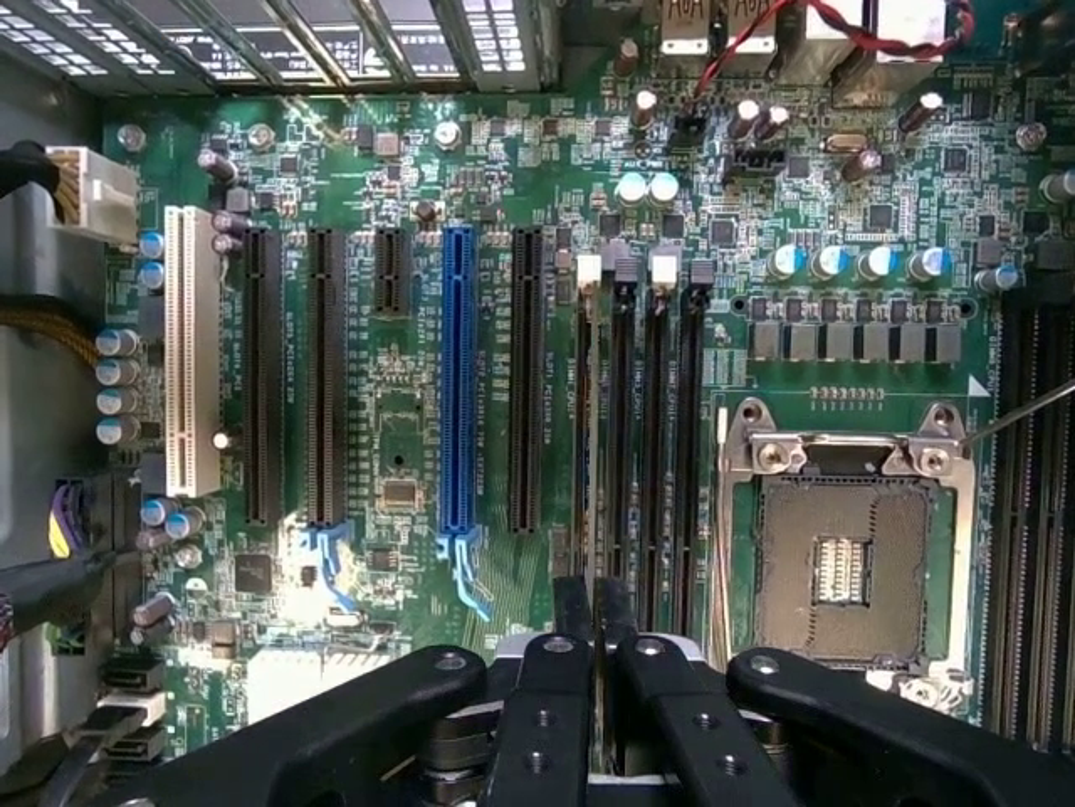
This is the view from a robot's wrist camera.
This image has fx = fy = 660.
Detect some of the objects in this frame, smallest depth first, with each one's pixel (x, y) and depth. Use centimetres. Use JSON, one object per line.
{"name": "red cable", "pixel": [864, 39], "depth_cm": 15.9}
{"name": "black expansion slot", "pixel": [694, 305], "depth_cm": 18.6}
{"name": "white power connector", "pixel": [108, 192], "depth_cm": 18.7}
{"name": "white expansion slot", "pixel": [192, 274], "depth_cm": 19.0}
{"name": "black expansion slot", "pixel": [392, 244], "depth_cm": 19.3}
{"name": "black expansion slot", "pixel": [326, 278], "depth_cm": 19.4}
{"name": "blue expansion slot", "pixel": [459, 530], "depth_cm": 19.4}
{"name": "black memory slot", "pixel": [583, 323], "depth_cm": 19.6}
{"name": "black memory slot", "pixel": [654, 407], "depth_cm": 19.6}
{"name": "black expansion slot", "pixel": [1030, 643], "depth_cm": 19.6}
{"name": "black expansion slot", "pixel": [526, 389], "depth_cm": 19.7}
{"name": "black expansion slot", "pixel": [262, 448], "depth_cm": 19.7}
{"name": "black memory slot", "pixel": [620, 416], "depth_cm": 19.7}
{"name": "green computer motherboard", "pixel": [477, 352], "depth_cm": 20.1}

